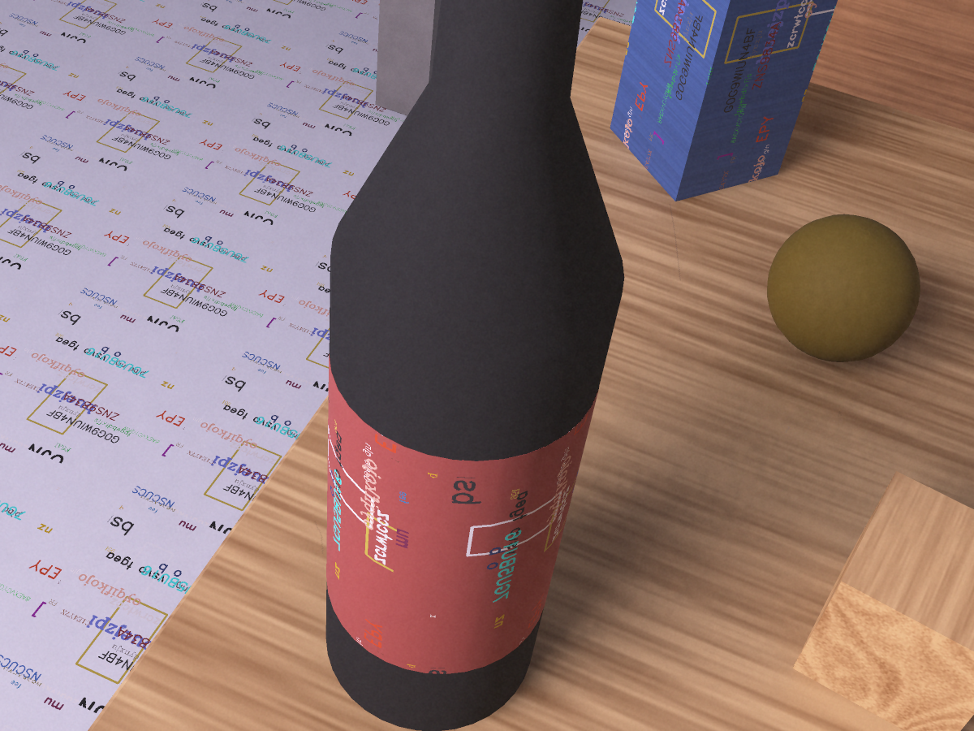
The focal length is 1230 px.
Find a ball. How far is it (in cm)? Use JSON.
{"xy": [843, 287], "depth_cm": 52.5}
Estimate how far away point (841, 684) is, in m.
0.45
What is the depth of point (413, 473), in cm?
32.5
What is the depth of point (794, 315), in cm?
54.1
